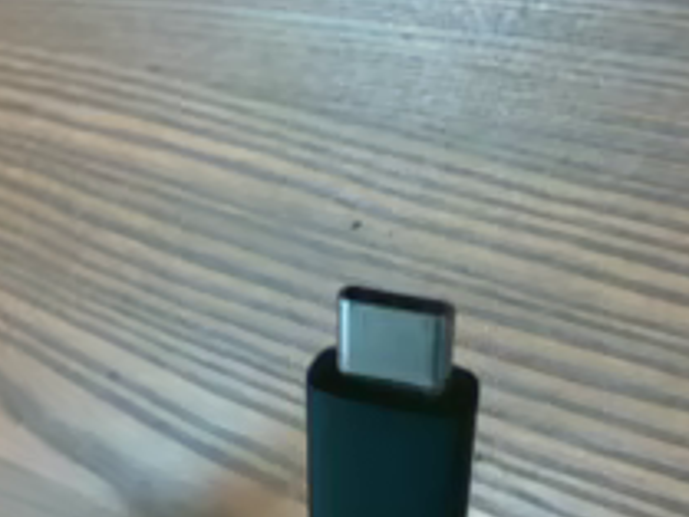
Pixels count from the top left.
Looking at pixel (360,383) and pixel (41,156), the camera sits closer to pixel (360,383).
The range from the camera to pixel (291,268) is 32 cm.
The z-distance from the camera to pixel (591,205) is 27 cm.
